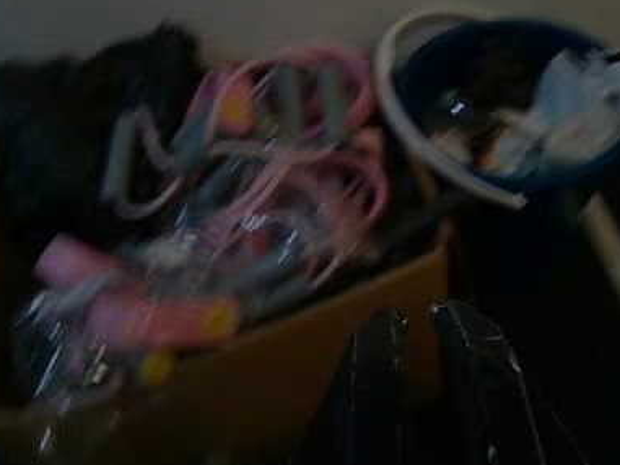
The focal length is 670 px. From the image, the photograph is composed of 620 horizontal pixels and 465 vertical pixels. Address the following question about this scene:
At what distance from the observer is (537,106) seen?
2.642 feet

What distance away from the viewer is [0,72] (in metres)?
0.783

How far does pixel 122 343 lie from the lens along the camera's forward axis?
1.941ft

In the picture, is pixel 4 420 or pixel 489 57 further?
pixel 489 57

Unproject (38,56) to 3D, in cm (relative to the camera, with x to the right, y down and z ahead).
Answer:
(-32.9, -21.5, 84.5)

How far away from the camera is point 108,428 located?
60.6 cm

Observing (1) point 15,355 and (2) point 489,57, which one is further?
(2) point 489,57

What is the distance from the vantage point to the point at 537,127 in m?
0.779

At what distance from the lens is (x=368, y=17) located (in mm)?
860

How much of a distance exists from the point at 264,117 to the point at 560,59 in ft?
1.235

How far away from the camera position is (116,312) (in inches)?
23.59

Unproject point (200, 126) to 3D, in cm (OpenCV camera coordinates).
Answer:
(-10.9, -10.8, 69.0)

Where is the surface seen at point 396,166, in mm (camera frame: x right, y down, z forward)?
(98, -74, 736)

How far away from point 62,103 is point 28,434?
35.8 centimetres

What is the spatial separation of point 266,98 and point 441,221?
0.241 metres

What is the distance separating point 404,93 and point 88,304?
42.4 cm

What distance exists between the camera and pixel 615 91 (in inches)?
29.30

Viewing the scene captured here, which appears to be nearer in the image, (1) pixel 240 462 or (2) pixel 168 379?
(2) pixel 168 379

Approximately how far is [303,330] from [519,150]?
348 mm

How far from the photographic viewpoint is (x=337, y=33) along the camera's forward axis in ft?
2.869

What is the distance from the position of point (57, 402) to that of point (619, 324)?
675mm
